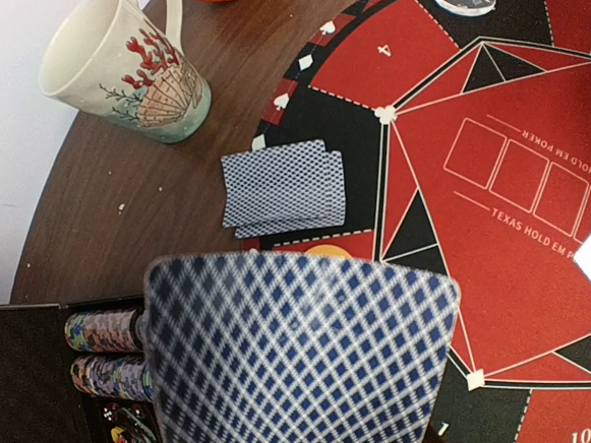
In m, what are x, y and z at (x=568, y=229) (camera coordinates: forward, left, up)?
(0.190, -0.194, -0.003)

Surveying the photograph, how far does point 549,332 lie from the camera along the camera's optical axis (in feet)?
0.604

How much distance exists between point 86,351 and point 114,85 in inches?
9.30

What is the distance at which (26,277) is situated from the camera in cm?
37.6

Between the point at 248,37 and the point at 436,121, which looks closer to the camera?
the point at 436,121

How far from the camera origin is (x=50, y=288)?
1.155 feet

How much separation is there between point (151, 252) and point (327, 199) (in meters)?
0.173

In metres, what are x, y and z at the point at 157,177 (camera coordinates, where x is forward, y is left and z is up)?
(0.312, 0.134, 0.043)

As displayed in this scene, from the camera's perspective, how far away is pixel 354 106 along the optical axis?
0.256 m

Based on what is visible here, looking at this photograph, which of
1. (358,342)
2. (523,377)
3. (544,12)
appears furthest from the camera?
(544,12)

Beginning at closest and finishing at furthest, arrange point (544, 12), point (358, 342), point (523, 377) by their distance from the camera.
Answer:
point (358, 342)
point (523, 377)
point (544, 12)

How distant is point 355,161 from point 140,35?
0.181 m

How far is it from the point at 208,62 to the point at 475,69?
250 mm

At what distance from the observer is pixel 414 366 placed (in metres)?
0.057

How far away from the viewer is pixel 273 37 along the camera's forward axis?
295 mm

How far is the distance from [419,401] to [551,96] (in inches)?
10.55

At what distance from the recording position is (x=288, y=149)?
0.256 meters

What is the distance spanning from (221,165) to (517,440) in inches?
12.84

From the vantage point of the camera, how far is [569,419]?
0.542 feet

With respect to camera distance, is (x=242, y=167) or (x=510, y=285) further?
(x=242, y=167)

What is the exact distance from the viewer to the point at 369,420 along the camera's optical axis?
2.28 inches

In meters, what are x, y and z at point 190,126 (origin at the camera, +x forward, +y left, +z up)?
(0.294, 0.096, 0.087)

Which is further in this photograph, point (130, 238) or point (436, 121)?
point (130, 238)
